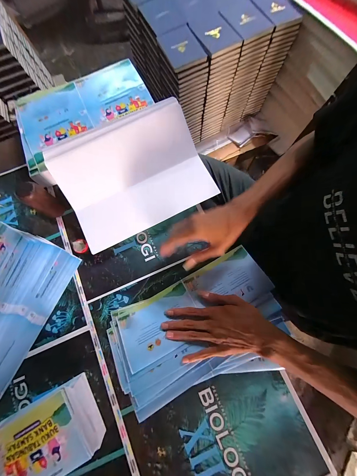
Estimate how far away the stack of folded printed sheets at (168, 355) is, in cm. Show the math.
Opposite edges: (115, 368), (279, 305)
True size: about 33.9 cm
Apparent size = sqrt((279 - 115)^2 + (368 - 305)^2) = 176 px
Focal length: about 180 px
Depth = focal length * true size / apparent size = 180 * 33.9 / 176 = 34.7 cm
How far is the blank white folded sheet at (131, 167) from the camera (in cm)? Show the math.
Opposite edges: (67, 200), (193, 142)
True size: about 31.8 cm
Apparent size = sqrt((193 - 67)^2 + (200 - 142)^2) = 139 px
Depth = focal length * true size / apparent size = 180 * 31.8 / 139 = 41.2 cm
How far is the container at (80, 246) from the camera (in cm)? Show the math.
Opposite edges: (72, 246), (88, 247)
True size: about 3.6 cm
Apparent size = sqrt((88 - 72)^2 + (247 - 246)^2) = 16 px
Depth = focal length * true size / apparent size = 180 * 3.6 / 16 = 40.5 cm
